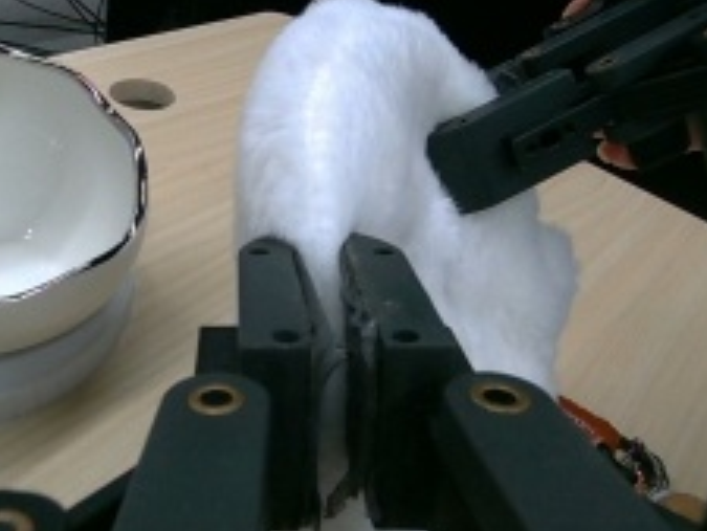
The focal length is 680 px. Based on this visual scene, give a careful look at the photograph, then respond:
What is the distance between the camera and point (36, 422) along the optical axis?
0.263 m

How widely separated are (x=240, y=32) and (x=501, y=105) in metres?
0.510

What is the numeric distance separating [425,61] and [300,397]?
0.114 meters

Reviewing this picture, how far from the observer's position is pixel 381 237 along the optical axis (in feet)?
0.490

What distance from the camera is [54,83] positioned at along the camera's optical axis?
0.913 ft

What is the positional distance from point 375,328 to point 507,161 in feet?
0.333

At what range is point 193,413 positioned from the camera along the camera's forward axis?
6.7cm

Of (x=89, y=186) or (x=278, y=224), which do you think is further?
(x=89, y=186)

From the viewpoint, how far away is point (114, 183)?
276 millimetres

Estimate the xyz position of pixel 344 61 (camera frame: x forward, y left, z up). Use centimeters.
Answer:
(14.9, 0.2, 4.5)

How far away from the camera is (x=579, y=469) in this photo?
0.064 meters

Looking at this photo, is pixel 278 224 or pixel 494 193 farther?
pixel 494 193

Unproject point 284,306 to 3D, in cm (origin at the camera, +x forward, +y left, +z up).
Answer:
(8.8, 0.9, -0.5)

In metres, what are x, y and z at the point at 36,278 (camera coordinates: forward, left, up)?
(0.278, 0.137, -0.006)

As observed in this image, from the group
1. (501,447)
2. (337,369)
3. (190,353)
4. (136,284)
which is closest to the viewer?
(501,447)

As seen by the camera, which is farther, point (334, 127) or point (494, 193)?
point (494, 193)

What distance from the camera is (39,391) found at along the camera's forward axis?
265mm

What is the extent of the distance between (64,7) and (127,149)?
1995mm

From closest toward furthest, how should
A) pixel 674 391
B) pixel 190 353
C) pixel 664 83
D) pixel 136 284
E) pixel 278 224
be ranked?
pixel 278 224 < pixel 664 83 < pixel 190 353 < pixel 136 284 < pixel 674 391

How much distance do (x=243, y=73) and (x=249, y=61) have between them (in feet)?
0.091

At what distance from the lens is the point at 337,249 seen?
119mm

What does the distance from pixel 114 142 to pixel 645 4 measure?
199mm

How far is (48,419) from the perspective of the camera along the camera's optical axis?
0.265m
